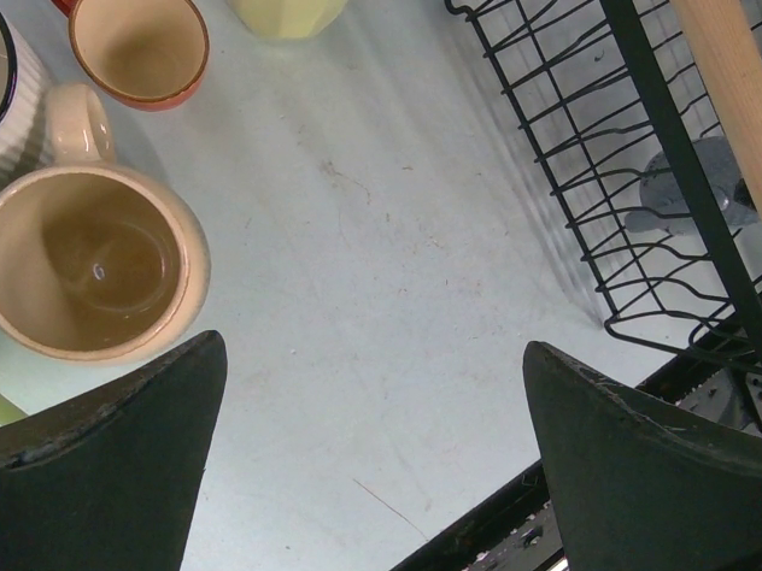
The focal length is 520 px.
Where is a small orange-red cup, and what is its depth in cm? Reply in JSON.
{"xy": [139, 39], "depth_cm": 29.3}
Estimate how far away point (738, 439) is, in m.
0.080
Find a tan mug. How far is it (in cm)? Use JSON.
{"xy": [92, 264], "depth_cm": 29.8}
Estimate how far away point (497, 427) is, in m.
0.388
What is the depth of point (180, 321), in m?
0.241
